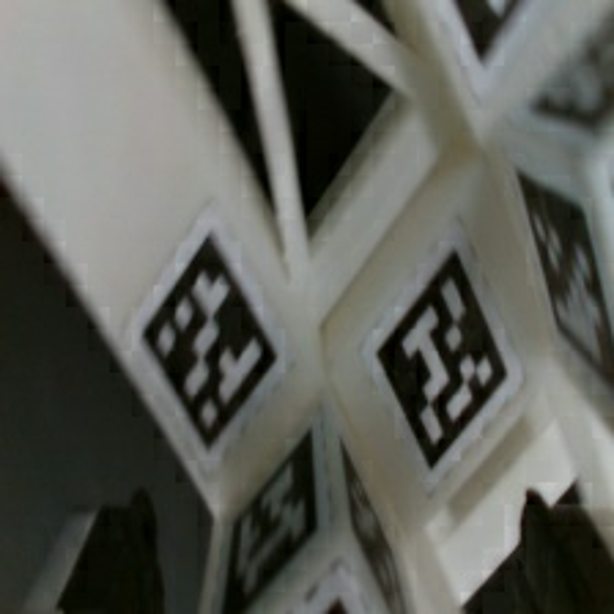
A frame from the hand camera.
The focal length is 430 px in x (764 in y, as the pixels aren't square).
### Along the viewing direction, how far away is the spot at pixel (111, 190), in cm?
The depth is 8.2 centimeters.

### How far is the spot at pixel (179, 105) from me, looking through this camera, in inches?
It's about 3.2 inches away.

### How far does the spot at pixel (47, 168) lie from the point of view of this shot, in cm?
Around 8.1 centimeters.

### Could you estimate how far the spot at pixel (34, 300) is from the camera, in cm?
Roughly 18.7 centimeters.

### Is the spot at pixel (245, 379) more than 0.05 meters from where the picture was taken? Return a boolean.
True

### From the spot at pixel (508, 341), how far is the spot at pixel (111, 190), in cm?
Somewhere around 8.1 centimeters.

